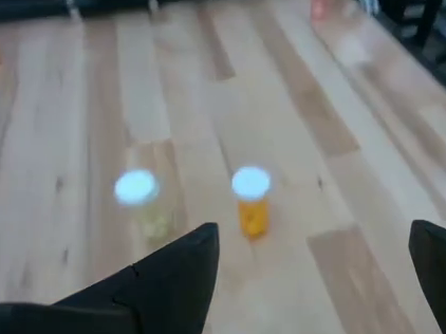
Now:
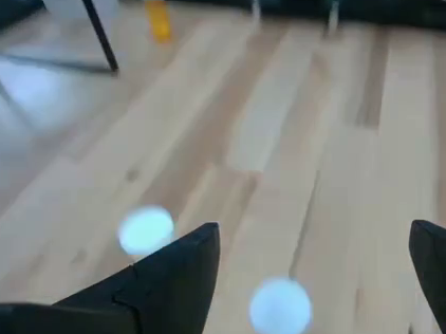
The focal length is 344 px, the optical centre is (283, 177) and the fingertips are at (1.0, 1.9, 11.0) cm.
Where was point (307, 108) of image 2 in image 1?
[174, 80]
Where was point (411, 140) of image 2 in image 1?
[262, 75]
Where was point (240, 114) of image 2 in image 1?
[123, 103]
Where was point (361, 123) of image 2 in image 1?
[222, 76]
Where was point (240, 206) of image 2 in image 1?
[170, 166]
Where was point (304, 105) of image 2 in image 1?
[171, 78]
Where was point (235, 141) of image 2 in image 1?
[133, 124]
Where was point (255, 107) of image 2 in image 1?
[131, 93]
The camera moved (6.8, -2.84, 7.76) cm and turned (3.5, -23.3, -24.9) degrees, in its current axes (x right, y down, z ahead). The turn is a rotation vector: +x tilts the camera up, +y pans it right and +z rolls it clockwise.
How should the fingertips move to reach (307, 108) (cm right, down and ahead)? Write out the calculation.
Same point in image 1: (174, 80)
Lens distortion: small
Corrected for the turn = (174, 80) rotated by (-3.5, 23.3, 24.9) degrees = (358, 98)
Disparity in x = 358 - 307 = 51 px
Pixels from centre = 358 - 283 = 75 px
Depth = (focal length · move right - pixels from centre · move ahead) / disparity = (344 · 6.8 - 75 · 7.76) / 51 = (2339.2 - 582) / 51 = 1757.2 / 51 = 34.5 cm
Right of the camera = (x - centre x) · depth / focal length = (307 - 283) · 34.5 / 344 = 2.4 cm
Down from the camera = (y - centre y) · depth / focal length = (108 - 177) · 34.5 / 344 = -6.9 cm
Offset = (right, down, depth) - fingertips = (2.4, -6.9, 34.5) - (1.0, 1.9, 11.0) = (1.4, -8.8, 23.5) cm
Between the fingers? no
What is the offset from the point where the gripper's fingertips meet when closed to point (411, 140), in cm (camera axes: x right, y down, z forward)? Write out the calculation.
Same point in image 1: (262, 75)
Lens distortion: small
Corrected for the turn = (262, 75) rotated by (-3.5, 23.3, 24.9) degrees = (447, 122)
Disparity in x = 447 - 411 = 36 px
Pixels from centre = 447 - 283 = 164 px
Depth = (focal length · move right - pixels from centre · move ahead) / disparity = (344 · 6.8 - 164 · 7.76) / 36 = (2339.2 - 1272.64) / 36 = 1066.56 / 36 = 29.6 cm
Right of the camera = (x - centre x) · depth / focal length = (411 - 283) · 29.6 / 344 = 11.0 cm
Down from the camera = (y - centre y) · depth / focal length = (140 - 177) · 29.6 / 344 = -3.2 cm
Offset = (right, down, depth) - fingertips = (11.0, -3.2, 29.6) - (1.0, 1.9, 11.0) = (10.0, -5.1, 18.6) cm
Between the fingers? no
